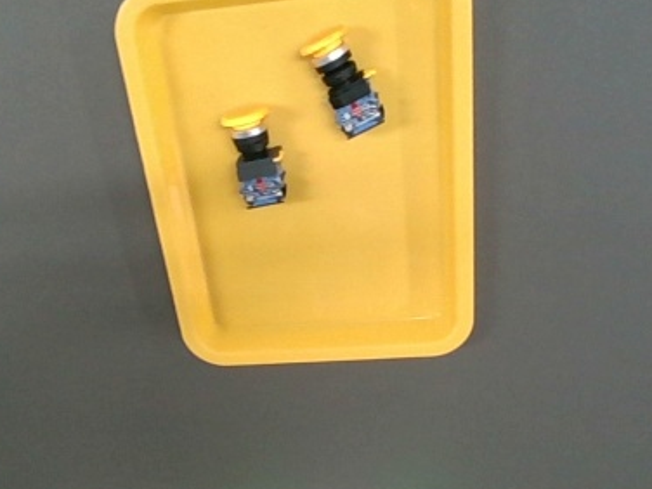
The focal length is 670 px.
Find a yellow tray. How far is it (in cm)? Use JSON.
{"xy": [351, 271], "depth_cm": 60.9}
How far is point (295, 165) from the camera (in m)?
0.570
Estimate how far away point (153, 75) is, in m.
0.532
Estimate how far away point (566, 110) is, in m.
0.526
